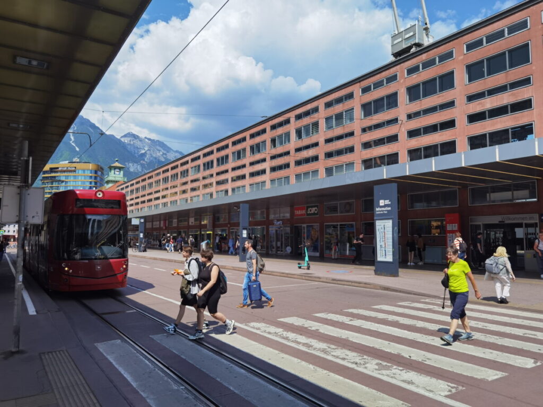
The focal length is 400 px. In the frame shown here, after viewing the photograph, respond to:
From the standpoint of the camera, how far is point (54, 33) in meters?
7.76

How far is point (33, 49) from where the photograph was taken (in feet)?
27.4

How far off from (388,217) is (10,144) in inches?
634

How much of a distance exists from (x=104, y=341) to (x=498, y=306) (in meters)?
9.62

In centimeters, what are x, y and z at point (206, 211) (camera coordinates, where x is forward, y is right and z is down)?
(4316, -707, 84)

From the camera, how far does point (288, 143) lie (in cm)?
4400

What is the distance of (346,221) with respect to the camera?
102ft

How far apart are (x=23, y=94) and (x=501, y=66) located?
25.3 metres

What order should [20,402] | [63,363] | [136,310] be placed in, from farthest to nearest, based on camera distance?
[136,310] → [63,363] → [20,402]

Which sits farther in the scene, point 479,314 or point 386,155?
point 386,155

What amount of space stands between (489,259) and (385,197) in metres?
7.32

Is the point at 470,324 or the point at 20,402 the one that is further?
the point at 470,324

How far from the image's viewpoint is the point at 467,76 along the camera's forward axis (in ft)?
85.5

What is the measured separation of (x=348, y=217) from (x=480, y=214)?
33.3 feet

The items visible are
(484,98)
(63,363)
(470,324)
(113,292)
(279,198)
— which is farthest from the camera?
(279,198)

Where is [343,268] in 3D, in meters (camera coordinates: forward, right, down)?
(21.31, 3.86, 3.52)

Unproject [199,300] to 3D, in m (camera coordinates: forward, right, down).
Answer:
(6.99, -1.27, 1.70)

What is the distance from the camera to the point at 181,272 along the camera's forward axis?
25.1ft

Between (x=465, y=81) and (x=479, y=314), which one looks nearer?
(x=479, y=314)

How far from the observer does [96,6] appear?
6.82 metres

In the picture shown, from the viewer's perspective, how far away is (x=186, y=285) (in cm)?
732

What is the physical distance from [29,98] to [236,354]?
31.0 feet

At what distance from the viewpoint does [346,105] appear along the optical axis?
118 feet
